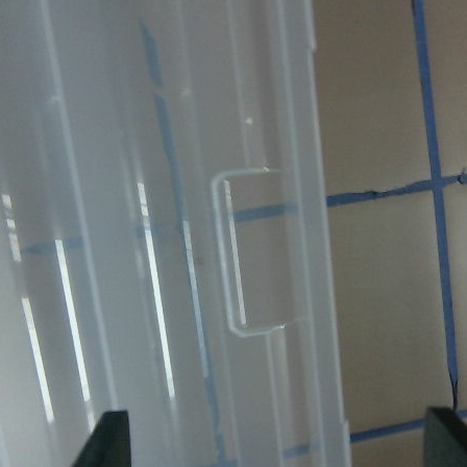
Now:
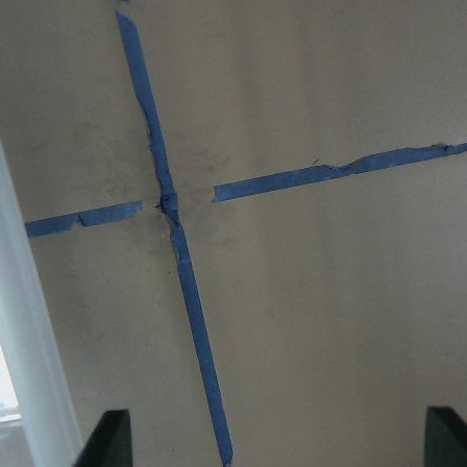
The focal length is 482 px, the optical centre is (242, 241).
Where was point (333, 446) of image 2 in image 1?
[297, 413]
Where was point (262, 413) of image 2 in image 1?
[245, 386]
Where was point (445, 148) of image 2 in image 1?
[374, 194]
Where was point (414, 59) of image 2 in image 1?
[353, 134]
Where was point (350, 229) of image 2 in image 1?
[311, 248]
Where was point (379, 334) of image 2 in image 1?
[331, 325]
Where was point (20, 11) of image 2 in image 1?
[87, 91]
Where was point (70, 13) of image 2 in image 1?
[122, 93]
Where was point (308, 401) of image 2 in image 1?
[279, 377]
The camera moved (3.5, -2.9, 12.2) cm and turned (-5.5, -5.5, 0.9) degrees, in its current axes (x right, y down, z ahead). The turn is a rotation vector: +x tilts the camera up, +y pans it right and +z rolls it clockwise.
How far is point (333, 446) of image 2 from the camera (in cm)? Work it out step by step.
Same point in image 1: (297, 413)
Lens distortion: small
Without the rotation = (297, 413) rotated by (5.5, 5.5, -0.9) degrees = (345, 363)
Shift in y = 363 - 446 = -83 px
Pixels from centre = 363 - 241 = 122 px
Depth = (focal length * move down - pixels from centre * move ahead) / shift = (482 * (-2.9) - 122 * 12.2) / (-83) = (-1397.8 - 1488.4) / (-83) = -2886.2 / (-83) = 34.8 cm
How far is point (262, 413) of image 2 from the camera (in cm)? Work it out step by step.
Same point in image 1: (245, 386)
Lens distortion: small
Without the rotation = (245, 386) rotated by (5.5, 5.5, -0.9) degrees = (293, 337)
Shift in y = 337 - 413 = -76 px
Pixels from centre = 337 - 241 = 96 px
Depth = (focal length * move down - pixels from centre * move ahead) / shift = (482 * (-2.9) - 96 * 12.2) / (-76) = (-1397.8 - 1171.2) / (-76) = -2569 / (-76) = 33.8 cm
